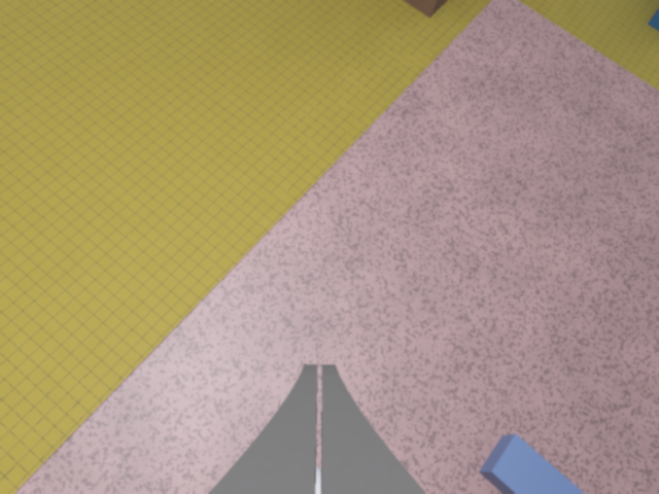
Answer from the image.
Checking: how far is the surface at (402, 65) from my camera right now in millimetres? No need to be exact.
Answer: 1754 millimeters
Hey, which is nearer the camera, the surface at (83, 28) or the block @ (523, 470)?
Answer: the block @ (523, 470)
Give me the depth of the surface at (627, 141). Report lengths in millimetres. No need to be exact.
Answer: 629 millimeters
the depth at the surface at (585, 12) in millimetres? No need to be exact.
Answer: 2008 millimeters
Is the camera more than 800 millimeters away from the surface at (652, 380)?
Answer: nope
So how far away from us is the surface at (603, 333) in this picture in millimetres? No need to be exact.
Answer: 518 millimeters
Depth to the surface at (9, 69), please. Report lengths in millimetres. No need to be exact.
Answer: 1519 millimeters
